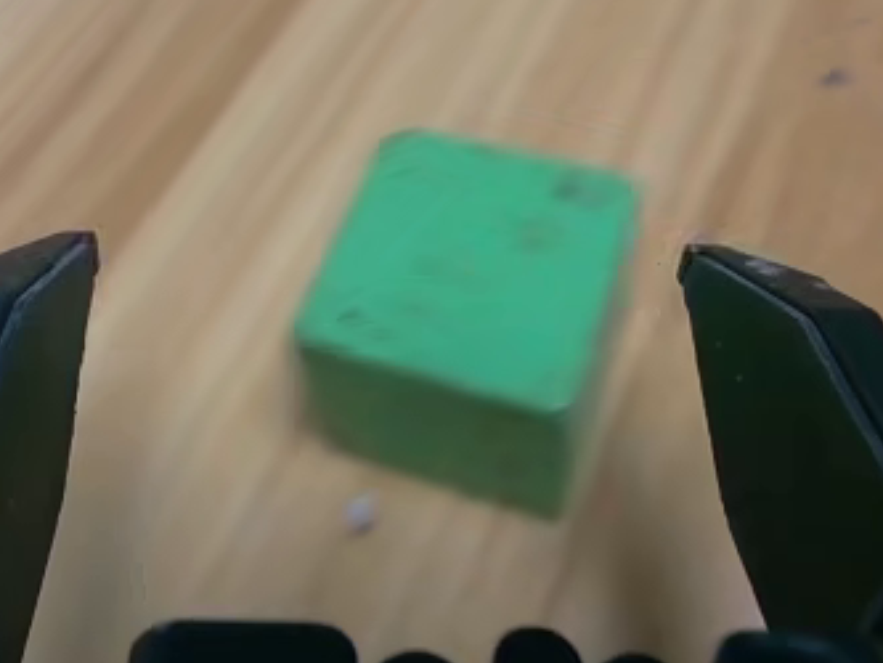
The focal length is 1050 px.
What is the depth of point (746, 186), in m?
0.189
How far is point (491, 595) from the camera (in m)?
0.153
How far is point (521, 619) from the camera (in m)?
0.150
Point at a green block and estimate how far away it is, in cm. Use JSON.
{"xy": [454, 322], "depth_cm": 13.7}
